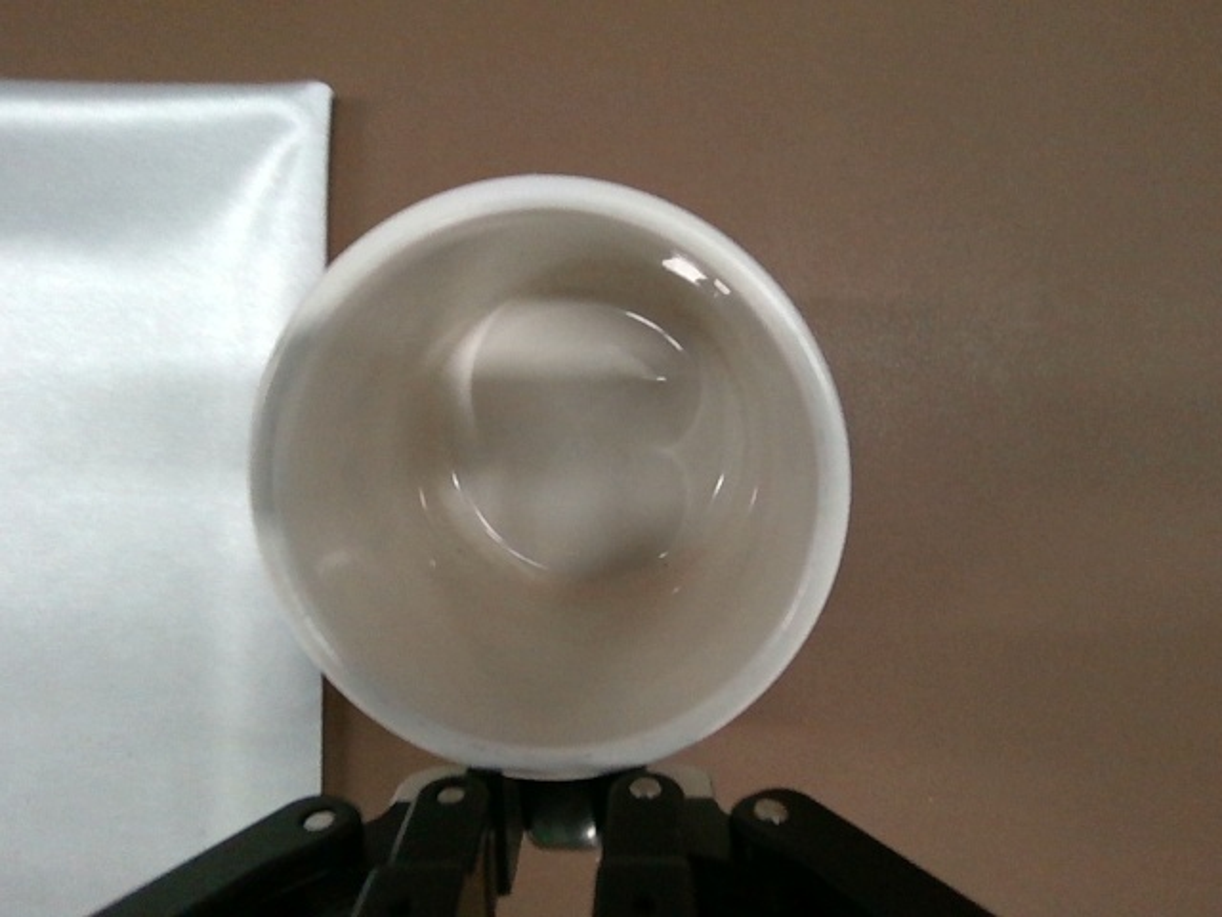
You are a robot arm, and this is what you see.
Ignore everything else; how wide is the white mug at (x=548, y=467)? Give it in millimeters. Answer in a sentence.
The breadth of the white mug at (x=548, y=467) is about 107mm.
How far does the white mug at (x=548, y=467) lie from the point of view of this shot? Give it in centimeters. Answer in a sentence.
The estimated depth of the white mug at (x=548, y=467) from the camera is 19.3cm.
